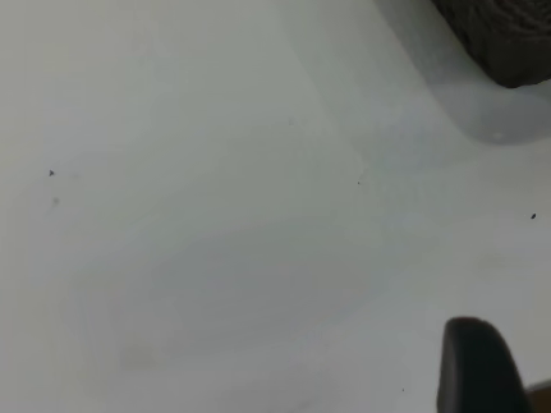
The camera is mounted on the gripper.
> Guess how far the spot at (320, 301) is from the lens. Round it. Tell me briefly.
18 in from the camera.
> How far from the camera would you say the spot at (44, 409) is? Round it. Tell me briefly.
The camera is 17 in from the spot at (44, 409).
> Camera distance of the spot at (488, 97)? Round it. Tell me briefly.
That's 20 in.
